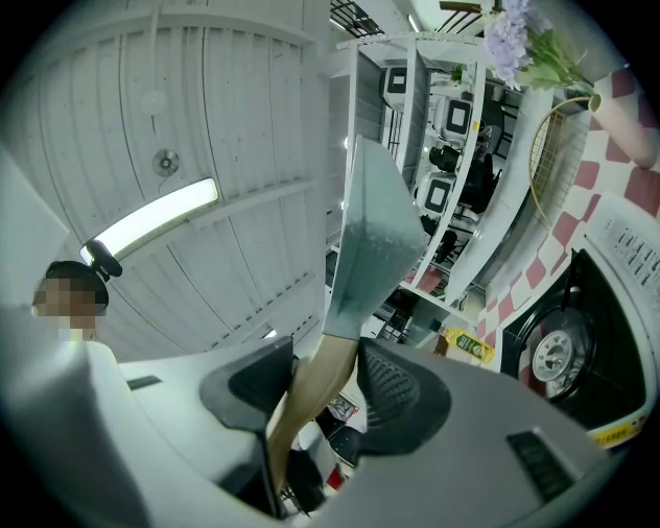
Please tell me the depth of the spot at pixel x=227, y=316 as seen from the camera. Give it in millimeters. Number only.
2110

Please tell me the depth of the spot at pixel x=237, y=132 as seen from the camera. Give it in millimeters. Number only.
1183

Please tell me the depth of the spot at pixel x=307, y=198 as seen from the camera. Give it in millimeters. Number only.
2392

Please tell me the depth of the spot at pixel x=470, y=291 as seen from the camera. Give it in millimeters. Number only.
1436

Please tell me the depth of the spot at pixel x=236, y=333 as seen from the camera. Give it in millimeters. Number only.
2330

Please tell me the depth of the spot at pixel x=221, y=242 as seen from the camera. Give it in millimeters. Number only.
1631

